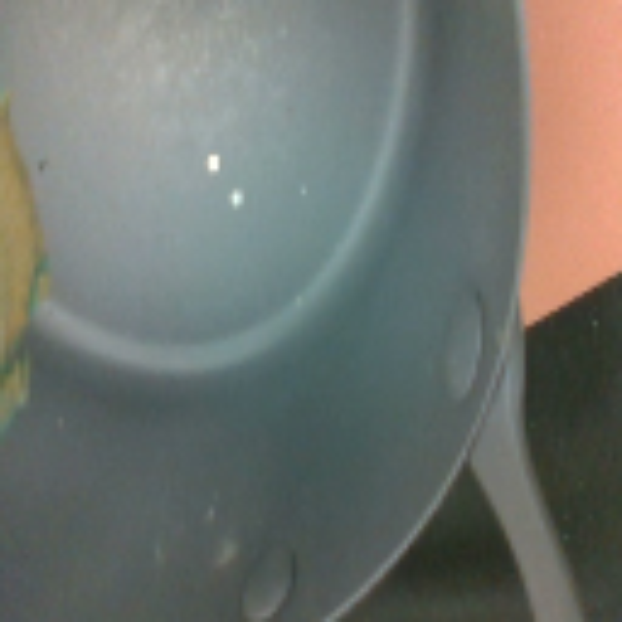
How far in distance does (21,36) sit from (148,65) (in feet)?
0.09

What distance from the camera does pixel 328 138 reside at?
0.12 meters

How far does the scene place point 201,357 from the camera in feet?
0.46

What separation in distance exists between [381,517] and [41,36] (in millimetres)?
105

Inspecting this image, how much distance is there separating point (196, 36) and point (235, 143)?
0.060 feet

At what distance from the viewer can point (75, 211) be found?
0.14 meters

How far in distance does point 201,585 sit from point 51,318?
0.07 metres

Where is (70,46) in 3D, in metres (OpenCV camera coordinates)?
(-0.052, -0.044, 0.130)

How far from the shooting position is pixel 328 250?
127 millimetres

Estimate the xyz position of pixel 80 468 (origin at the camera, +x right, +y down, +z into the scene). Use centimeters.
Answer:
(-5.1, 2.5, 13.2)

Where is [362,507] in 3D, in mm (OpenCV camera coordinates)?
(8, 23, 96)

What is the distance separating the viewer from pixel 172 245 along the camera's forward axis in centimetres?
14.1

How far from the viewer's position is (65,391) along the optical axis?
0.14 meters

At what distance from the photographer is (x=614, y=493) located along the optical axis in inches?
7.50

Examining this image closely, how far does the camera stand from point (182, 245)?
0.462 feet

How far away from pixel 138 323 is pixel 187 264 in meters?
0.02

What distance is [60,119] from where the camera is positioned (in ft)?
0.44
